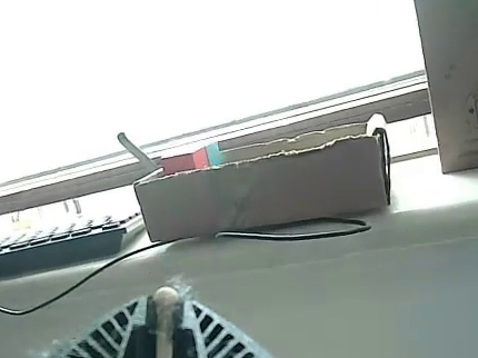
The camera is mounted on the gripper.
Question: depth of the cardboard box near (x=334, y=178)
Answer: The cardboard box near (x=334, y=178) sits about 33.9 cm away.

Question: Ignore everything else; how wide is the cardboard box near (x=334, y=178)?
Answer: Somewhere near 5.1 cm.

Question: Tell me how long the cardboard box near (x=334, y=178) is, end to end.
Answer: My estimate is 18.1 cm.

